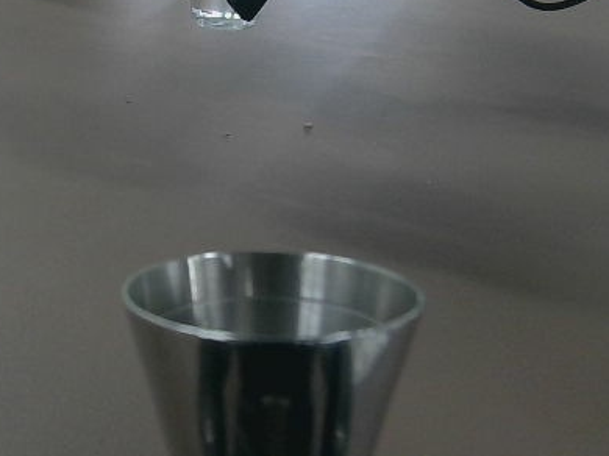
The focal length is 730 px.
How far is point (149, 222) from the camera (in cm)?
44.8
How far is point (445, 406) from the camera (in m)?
0.331
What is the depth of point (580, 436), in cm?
32.0
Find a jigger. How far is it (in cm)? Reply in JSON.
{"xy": [272, 353], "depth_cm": 9.9}
